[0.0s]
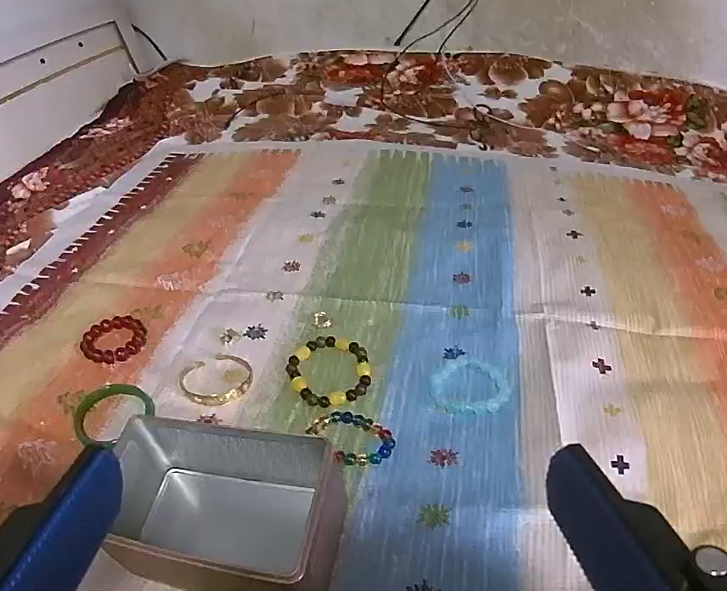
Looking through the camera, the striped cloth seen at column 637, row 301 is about 51.9 centimetres away.
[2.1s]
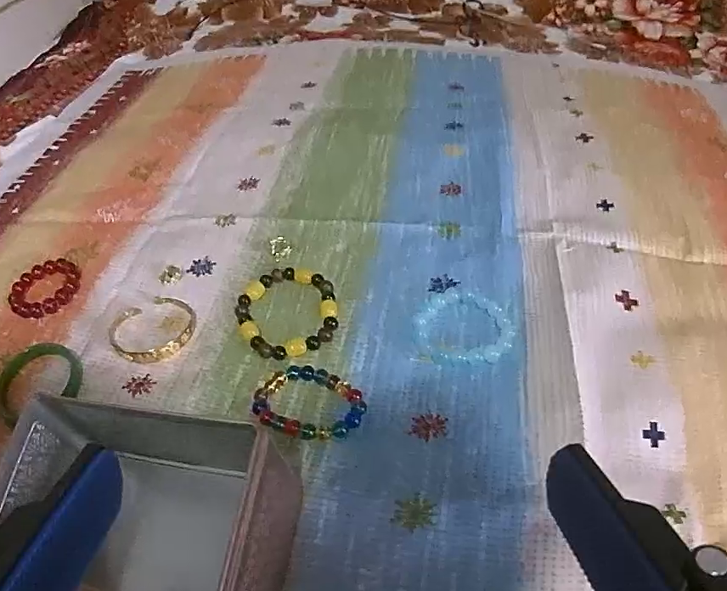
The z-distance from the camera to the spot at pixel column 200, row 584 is 22.7 centimetres.
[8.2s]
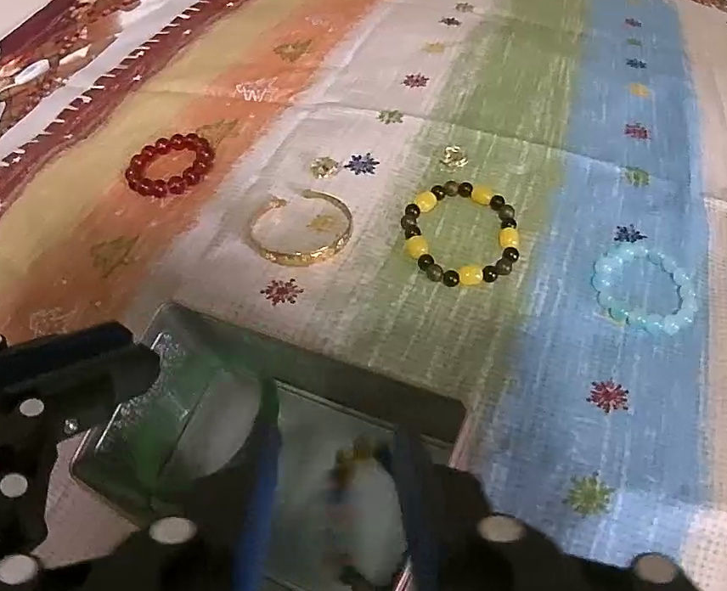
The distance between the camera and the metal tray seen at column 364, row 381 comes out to 20.4 centimetres.
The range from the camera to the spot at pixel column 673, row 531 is 19.1 centimetres.
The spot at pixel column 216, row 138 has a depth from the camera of 40.1 centimetres.
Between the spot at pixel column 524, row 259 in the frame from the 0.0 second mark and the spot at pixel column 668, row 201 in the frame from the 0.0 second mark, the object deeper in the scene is the spot at pixel column 668, row 201 in the frame from the 0.0 second mark.
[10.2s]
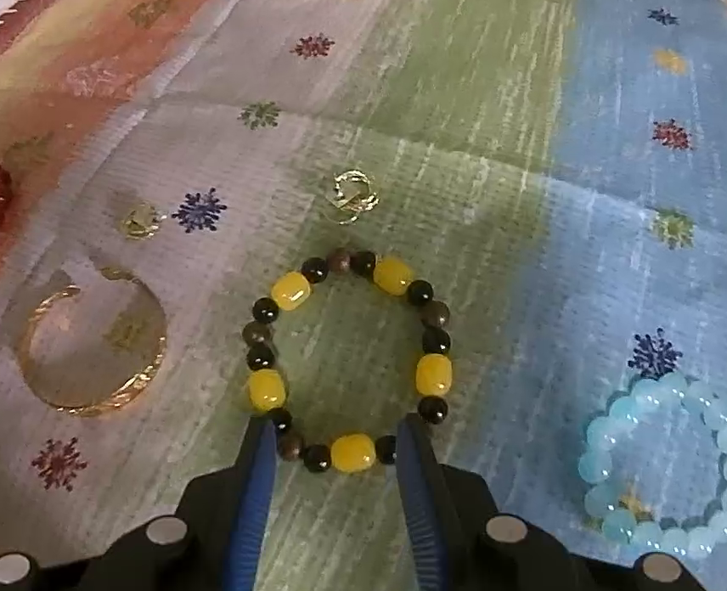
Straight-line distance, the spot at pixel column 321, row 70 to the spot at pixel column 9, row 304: 19.1 centimetres.
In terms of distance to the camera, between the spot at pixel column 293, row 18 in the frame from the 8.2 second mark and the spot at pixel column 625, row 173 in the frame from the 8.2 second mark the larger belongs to the spot at pixel column 293, row 18 in the frame from the 8.2 second mark.
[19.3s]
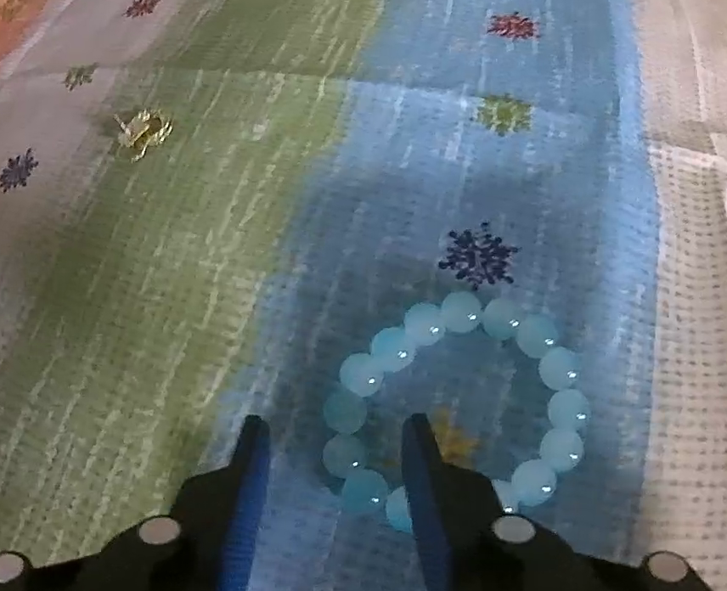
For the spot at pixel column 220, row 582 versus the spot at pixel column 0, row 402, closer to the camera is the spot at pixel column 220, row 582.
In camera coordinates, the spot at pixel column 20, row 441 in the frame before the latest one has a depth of 16.9 centimetres.
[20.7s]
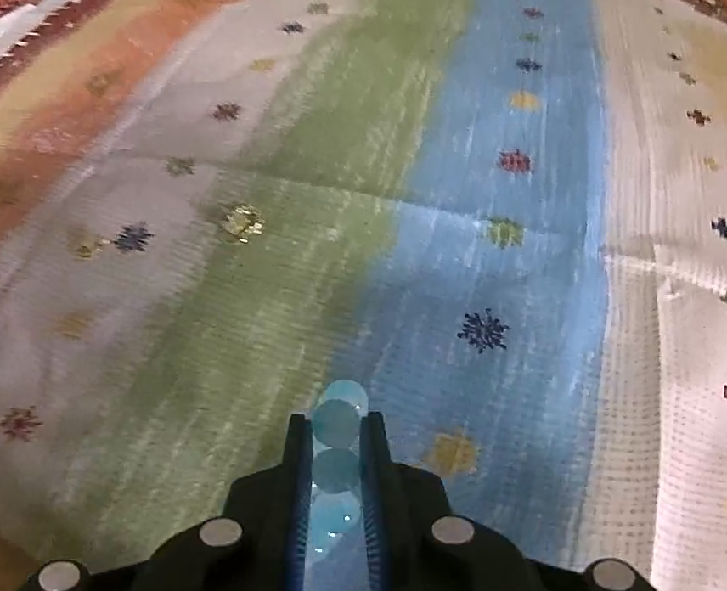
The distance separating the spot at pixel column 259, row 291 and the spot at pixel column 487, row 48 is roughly 27.7 centimetres.
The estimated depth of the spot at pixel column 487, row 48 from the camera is 37.6 centimetres.
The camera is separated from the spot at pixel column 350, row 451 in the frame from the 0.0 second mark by 38.6 centimetres.
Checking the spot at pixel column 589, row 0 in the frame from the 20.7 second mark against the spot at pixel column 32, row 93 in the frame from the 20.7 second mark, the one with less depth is the spot at pixel column 32, row 93 in the frame from the 20.7 second mark.
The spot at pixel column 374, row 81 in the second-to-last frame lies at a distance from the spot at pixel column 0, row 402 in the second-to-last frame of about 18.0 centimetres.
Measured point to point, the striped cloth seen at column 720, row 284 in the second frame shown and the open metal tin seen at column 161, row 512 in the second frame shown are 44.1 centimetres apart.
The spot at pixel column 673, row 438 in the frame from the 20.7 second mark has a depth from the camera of 19.7 centimetres.
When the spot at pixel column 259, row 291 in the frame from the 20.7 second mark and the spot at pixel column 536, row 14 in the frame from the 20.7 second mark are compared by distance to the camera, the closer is the spot at pixel column 259, row 291 in the frame from the 20.7 second mark.
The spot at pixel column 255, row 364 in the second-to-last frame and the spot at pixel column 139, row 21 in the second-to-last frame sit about 20.1 centimetres from each other.
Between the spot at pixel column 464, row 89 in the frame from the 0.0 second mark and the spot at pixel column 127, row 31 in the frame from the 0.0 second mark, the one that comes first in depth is the spot at pixel column 464, row 89 in the frame from the 0.0 second mark.
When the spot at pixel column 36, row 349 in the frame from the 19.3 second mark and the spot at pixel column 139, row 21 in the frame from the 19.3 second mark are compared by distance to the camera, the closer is the spot at pixel column 36, row 349 in the frame from the 19.3 second mark.
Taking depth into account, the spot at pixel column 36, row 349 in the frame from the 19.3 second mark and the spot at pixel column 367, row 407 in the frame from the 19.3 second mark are 11.3 centimetres apart.
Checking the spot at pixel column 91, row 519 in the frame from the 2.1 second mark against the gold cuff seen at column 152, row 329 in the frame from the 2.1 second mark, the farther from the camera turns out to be the gold cuff seen at column 152, row 329 in the frame from the 2.1 second mark.
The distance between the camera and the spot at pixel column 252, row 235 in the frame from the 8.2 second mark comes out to 33.4 centimetres.
